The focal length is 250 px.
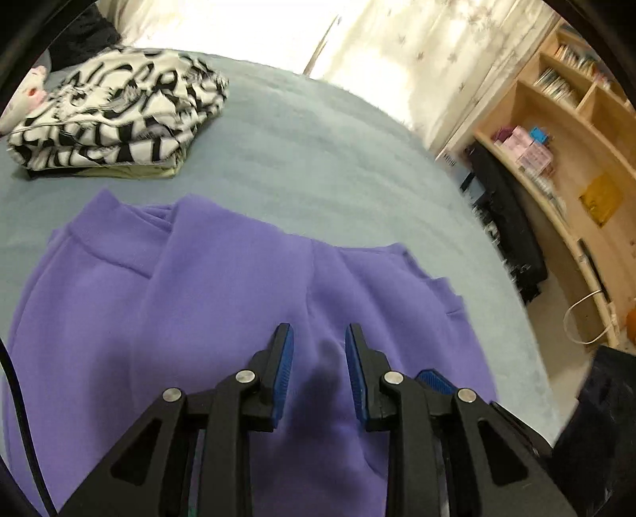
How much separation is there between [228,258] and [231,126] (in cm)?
21.9

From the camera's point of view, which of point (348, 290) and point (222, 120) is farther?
point (222, 120)

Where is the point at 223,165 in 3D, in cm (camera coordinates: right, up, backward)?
(-9.1, 10.3, -21.5)

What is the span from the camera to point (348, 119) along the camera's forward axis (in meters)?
0.512

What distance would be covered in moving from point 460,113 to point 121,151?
1.298 metres

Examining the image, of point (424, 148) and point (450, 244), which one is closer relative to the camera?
point (450, 244)

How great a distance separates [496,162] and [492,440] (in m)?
1.204

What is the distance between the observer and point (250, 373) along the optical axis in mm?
77

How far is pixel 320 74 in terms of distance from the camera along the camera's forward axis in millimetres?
824

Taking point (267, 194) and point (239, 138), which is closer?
point (267, 194)

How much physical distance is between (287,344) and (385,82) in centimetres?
119.2

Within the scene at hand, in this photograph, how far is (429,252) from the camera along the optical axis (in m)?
0.314

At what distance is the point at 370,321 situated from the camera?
173 millimetres

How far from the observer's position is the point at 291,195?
0.763 ft

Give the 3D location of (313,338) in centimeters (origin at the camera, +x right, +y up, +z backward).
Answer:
(-0.2, -4.3, -14.9)

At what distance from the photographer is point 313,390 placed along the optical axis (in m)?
0.130

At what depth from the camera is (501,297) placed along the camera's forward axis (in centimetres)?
37.9

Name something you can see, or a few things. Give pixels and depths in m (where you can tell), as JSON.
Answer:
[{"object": "folded black-and-white garment", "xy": [115, 115]}, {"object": "grey bed", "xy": [318, 151], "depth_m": 0.326}]
